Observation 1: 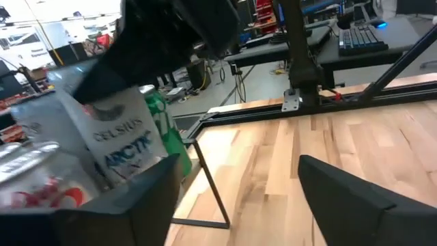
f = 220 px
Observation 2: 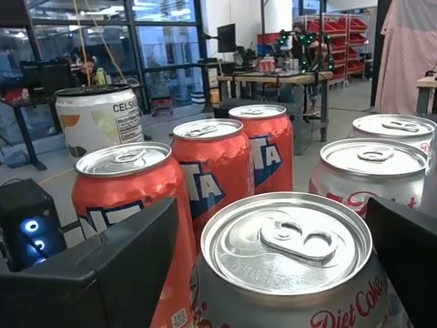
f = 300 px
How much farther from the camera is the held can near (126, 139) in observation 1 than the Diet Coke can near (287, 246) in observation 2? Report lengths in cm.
8.0 cm.
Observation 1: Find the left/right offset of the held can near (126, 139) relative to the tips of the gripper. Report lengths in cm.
8.5 cm left.
